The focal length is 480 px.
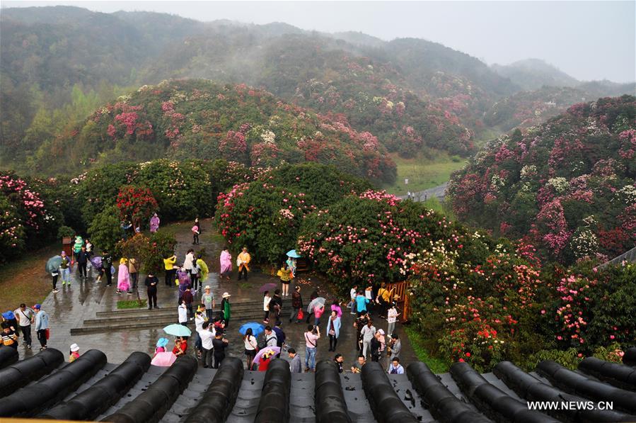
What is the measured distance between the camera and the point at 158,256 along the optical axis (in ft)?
56.2

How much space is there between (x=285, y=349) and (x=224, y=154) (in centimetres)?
3144

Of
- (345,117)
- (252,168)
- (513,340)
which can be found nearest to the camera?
(513,340)

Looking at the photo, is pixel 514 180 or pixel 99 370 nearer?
pixel 99 370

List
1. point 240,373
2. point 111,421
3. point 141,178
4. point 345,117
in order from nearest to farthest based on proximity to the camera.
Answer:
point 111,421 → point 240,373 → point 141,178 → point 345,117

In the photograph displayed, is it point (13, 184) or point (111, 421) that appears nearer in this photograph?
point (111, 421)

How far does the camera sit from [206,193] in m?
26.4

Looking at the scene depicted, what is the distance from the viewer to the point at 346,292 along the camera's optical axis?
16.8m

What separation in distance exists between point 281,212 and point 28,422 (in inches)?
630

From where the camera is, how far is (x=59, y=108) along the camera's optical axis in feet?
210

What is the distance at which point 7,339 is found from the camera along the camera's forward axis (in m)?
10.5

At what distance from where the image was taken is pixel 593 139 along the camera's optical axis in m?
32.8

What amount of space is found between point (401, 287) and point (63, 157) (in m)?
40.1

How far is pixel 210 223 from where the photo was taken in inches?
1013

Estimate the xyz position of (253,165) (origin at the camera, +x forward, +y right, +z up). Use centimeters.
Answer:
(4106, -553, 395)

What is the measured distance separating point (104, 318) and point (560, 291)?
1319cm

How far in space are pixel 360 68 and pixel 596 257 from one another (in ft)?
196

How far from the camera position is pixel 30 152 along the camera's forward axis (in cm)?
4800

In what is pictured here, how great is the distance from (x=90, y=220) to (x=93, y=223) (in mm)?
5219

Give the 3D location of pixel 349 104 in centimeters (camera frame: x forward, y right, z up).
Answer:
(6606, 430, 1476)

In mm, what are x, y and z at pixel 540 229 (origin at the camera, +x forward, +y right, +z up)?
(27703, 12908, -1024)

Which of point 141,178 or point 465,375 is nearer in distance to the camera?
point 465,375

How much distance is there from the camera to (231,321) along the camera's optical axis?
15.1 meters
